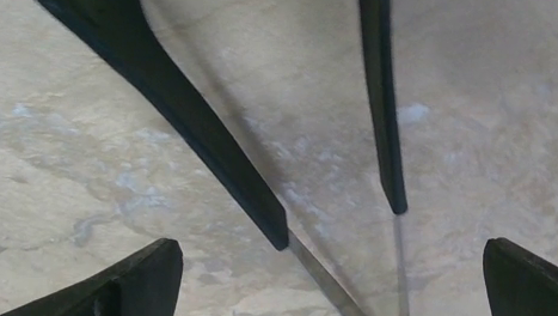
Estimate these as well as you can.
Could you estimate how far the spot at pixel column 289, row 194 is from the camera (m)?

Looks like 0.200 meters.

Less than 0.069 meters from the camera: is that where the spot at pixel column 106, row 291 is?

Nope

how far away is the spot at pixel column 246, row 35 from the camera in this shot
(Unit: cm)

That's 16.0 centimeters.

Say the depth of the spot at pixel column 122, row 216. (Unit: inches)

About 7.8 inches from the camera.

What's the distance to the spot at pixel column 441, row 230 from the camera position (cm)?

Depth: 22.2 centimeters.

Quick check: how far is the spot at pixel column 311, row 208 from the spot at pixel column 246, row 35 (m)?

Approximately 0.076 meters.

